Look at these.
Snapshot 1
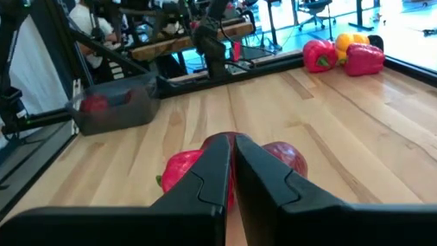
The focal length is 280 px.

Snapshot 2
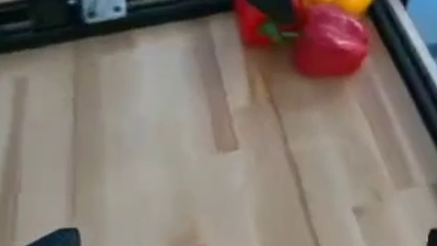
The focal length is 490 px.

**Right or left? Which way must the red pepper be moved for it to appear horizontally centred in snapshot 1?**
left

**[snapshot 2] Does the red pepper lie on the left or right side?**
right

